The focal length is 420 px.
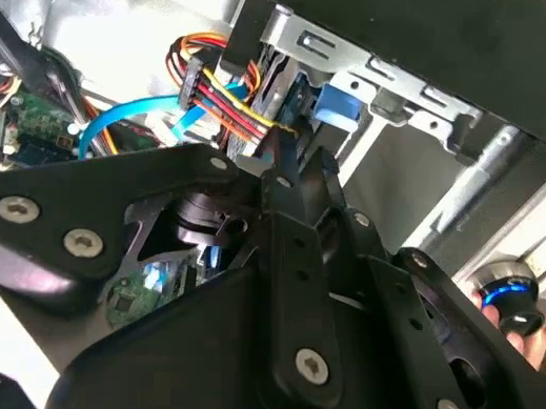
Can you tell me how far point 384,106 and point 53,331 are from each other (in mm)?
136

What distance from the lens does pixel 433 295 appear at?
110 mm

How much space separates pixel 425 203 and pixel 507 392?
138 mm

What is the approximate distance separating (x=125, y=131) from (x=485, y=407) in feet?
0.798

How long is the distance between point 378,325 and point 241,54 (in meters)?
0.090

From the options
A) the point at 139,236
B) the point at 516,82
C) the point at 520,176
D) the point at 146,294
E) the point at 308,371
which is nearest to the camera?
the point at 308,371

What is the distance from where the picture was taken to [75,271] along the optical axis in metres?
0.064

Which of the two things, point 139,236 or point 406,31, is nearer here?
point 139,236

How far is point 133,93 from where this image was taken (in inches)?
12.27

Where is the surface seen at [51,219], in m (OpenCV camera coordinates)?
(-0.037, 0.002, 0.070)

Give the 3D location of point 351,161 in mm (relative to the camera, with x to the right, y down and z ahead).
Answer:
(32, -18, 171)

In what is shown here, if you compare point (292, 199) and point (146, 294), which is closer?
point (292, 199)

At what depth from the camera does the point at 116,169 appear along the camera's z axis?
0.289ft

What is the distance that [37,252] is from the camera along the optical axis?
0.063 m

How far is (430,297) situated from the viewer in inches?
4.35

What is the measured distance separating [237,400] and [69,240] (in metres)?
0.037

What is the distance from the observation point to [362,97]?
151 millimetres

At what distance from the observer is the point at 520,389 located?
0.084m

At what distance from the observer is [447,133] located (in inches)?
6.31

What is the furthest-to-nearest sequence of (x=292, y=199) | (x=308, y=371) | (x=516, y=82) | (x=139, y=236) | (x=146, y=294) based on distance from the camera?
(x=146, y=294), (x=516, y=82), (x=292, y=199), (x=139, y=236), (x=308, y=371)

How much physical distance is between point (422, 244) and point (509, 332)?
309 millimetres

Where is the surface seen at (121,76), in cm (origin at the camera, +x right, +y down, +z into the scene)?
(-11.2, -9.5, 30.4)
